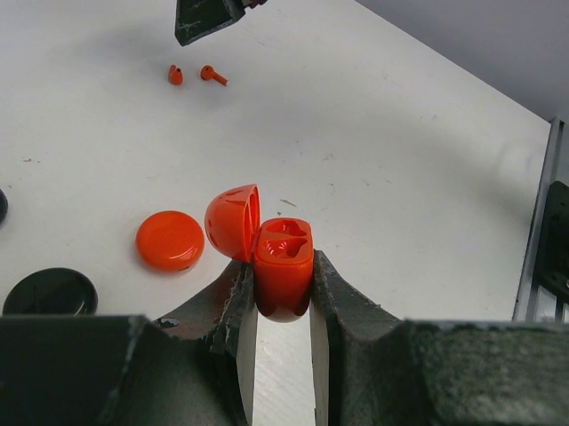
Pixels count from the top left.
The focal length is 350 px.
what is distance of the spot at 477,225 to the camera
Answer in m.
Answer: 0.386 m
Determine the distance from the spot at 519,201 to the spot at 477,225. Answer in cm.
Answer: 9.9 cm
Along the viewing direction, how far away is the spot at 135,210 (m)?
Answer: 0.277 m
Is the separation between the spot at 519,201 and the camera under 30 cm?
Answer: Nope
